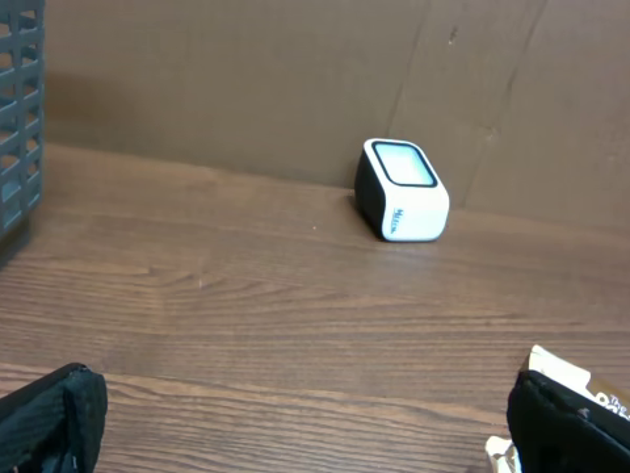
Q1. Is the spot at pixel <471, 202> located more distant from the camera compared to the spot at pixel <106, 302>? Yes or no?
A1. Yes

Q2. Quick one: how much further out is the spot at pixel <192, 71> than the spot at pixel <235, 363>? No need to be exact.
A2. 250 mm

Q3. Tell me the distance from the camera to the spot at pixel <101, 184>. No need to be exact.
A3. 496 mm

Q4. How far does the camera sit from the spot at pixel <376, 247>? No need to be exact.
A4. 492 mm

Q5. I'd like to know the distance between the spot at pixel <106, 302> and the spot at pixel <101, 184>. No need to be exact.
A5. 216 mm

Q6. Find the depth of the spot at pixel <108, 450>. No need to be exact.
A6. 237 mm

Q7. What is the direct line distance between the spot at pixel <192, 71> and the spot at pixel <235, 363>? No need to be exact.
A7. 412 mm

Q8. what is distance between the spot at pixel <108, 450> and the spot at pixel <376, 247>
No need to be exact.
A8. 334 mm

